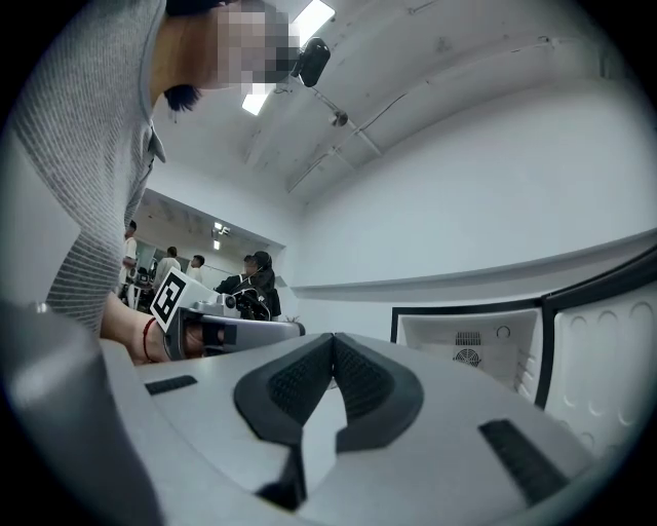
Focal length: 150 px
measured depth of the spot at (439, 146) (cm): 108.3
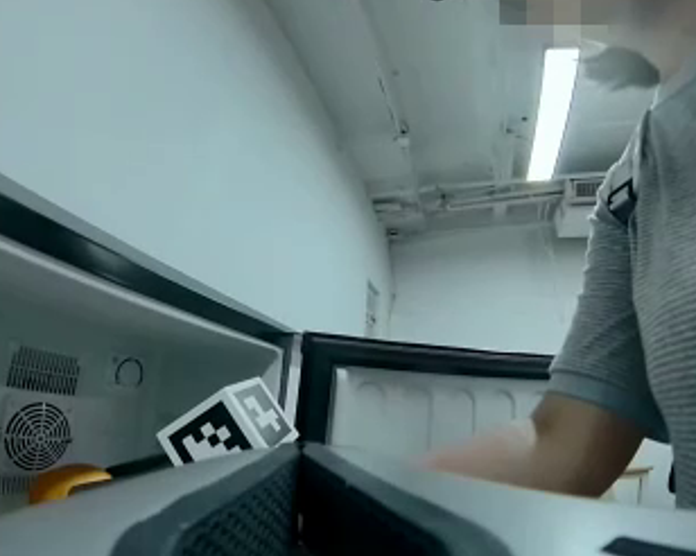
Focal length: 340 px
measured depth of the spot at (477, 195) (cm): 332.3
